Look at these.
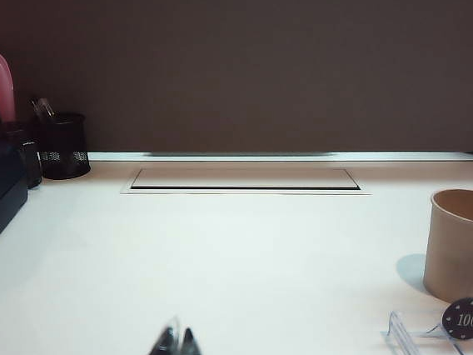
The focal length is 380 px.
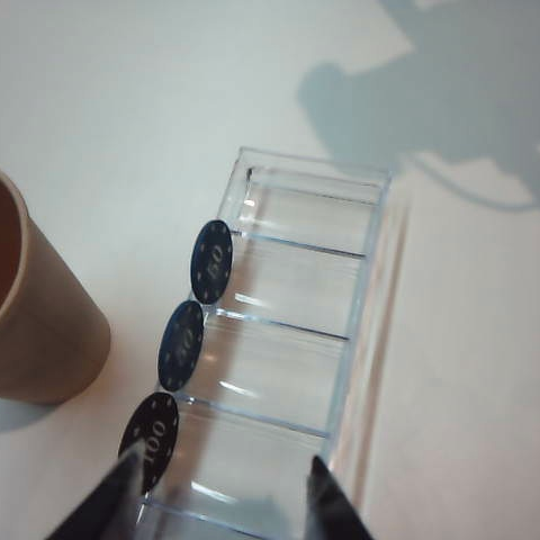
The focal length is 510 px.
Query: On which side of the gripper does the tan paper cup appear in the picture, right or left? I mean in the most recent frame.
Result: left
